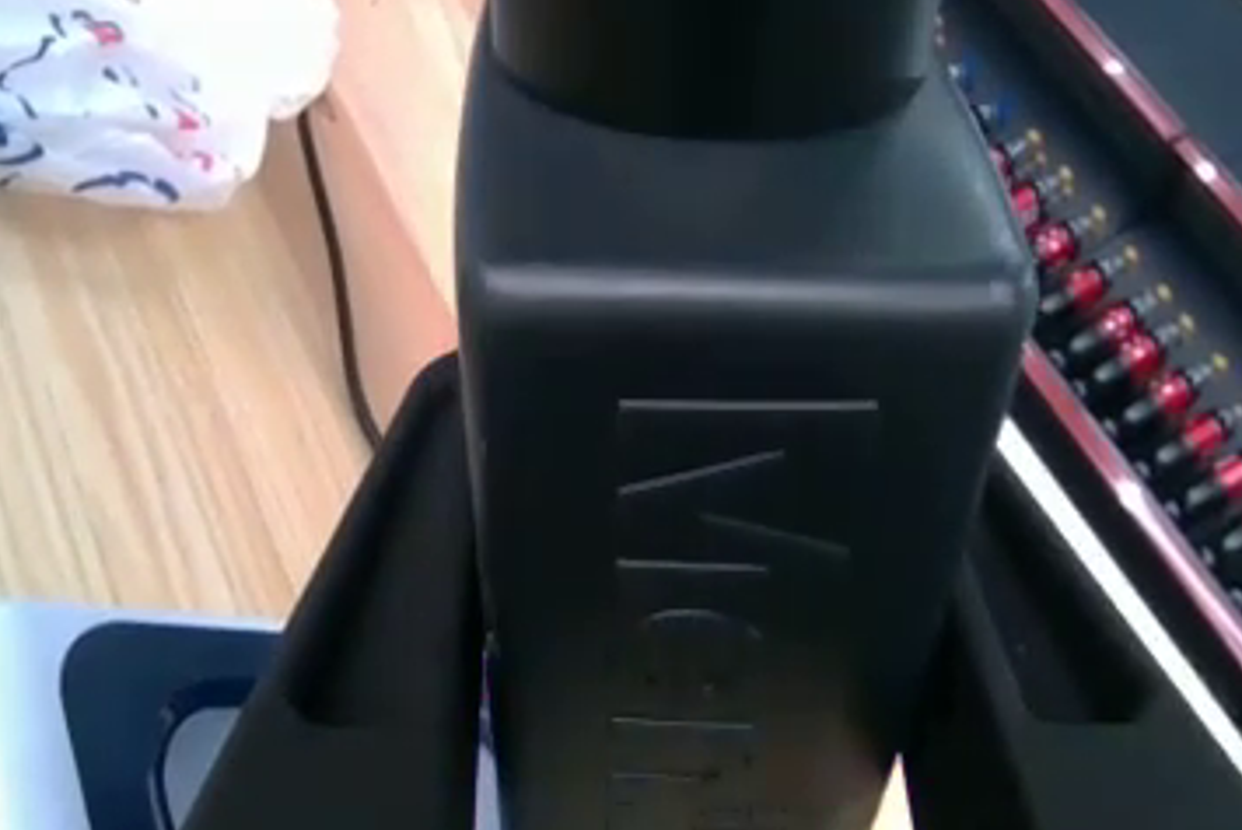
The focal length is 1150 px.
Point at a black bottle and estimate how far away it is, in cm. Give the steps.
Pixel: (750, 274)
Opposite edges: (468, 400), (1003, 406)
Size in pixels = sqrt((1003 - 468)^2 + (406 - 400)^2) = 535 px
Actual size: about 3.3 cm
Distance = focal length * actual size / size in pixels = 1150 * 3.3 / 535 = 7.1 cm
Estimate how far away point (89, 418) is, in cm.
22.8
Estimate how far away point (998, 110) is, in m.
1.929
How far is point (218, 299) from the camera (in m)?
0.317
